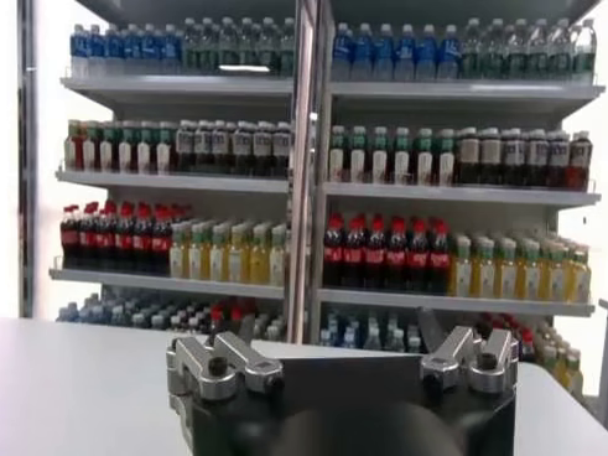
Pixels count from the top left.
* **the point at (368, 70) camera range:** 1.4 m
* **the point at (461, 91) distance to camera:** 1.3 m
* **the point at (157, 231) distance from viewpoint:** 1.5 m
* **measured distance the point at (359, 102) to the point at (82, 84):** 1.0 m
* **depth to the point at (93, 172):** 1.5 m
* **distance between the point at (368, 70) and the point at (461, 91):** 0.3 m
